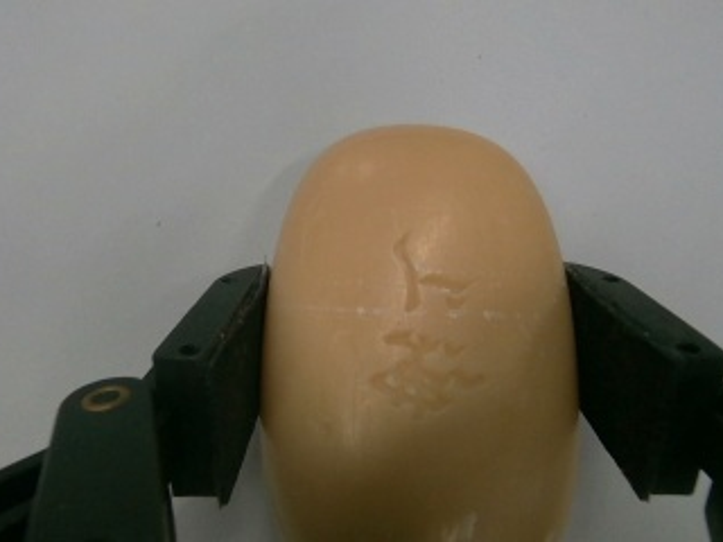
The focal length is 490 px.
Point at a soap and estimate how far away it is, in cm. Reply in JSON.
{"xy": [419, 378], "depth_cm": 7.2}
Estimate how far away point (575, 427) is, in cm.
8.1
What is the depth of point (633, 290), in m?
0.082
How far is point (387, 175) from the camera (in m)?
0.085
